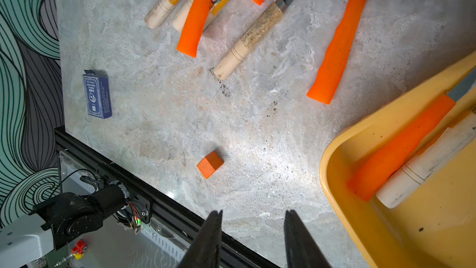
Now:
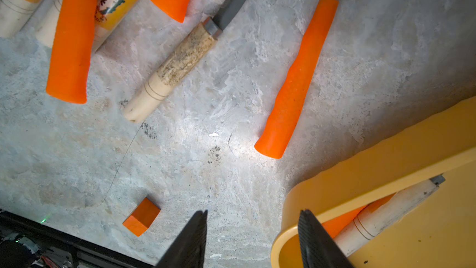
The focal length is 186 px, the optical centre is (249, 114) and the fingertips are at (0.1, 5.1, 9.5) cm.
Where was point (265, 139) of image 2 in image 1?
[315, 86]
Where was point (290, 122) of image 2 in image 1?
[337, 70]
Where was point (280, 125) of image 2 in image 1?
[328, 72]
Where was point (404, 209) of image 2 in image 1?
[453, 146]
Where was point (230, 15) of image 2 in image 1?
out of view
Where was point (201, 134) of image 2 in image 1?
[263, 91]
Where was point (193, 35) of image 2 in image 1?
[268, 9]
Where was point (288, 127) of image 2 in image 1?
[335, 74]
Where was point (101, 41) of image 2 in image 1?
[207, 23]
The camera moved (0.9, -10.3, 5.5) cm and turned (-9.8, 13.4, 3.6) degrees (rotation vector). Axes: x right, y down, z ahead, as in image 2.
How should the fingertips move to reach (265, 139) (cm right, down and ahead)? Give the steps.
Same point in image 1: (315, 86)
Lens distortion: small
Corrected for the turn = (315, 86) rotated by (9.8, -13.4, -3.6) degrees = (268, 52)
Shift in y = 52 - 139 = -87 px
Pixels from centre = 52 - 114 = -62 px
Depth = (focal length × move down - pixels from centre × move ahead) / shift = (186 × (-10.3) - (-62) × 5.5) / (-87) = (-1915.8 - (-341)) / (-87) = -1574.8 / (-87) = 18.1 cm
Right of the camera ≈ 1.6 cm
Down from the camera ≈ 2.2 cm
Offset = (right, down, depth) - fingertips = (1.6, 2.2, 18.1) - (0.1, 5.1, 9.5) = (1.5, -2.9, 8.6) cm
If I closed now, would that point be between the fingertips? no
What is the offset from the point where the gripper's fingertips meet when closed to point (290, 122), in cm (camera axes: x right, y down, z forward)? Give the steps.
Same point in image 1: (337, 70)
Lens distortion: small
Corrected for the turn = (337, 70) rotated by (9.8, -13.4, -3.6) degrees = (288, 35)
Shift in y = 35 - 122 = -87 px
Pixels from centre = 35 - 114 = -79 px
Depth = (focal length × move down - pixels from centre × move ahead) / shift = (186 × (-10.3) - (-79) × 5.5) / (-87) = (-1915.8 - (-434.5)) / (-87) = -1481.3 / (-87) = 17.0 cm
Right of the camera = (x - centre x) × depth / focal length = (290 - 249) × 17.0 / 186 = 3.7 cm
Down from the camera = (y - centre y) × depth / focal length = (122 - 114) × 17.0 / 186 = 0.7 cm
Offset = (right, down, depth) - fingertips = (3.7, 0.7, 17.0) - (0.1, 5.1, 9.5) = (3.6, -4.4, 7.5) cm
If I closed now, would that point be between the fingertips? no
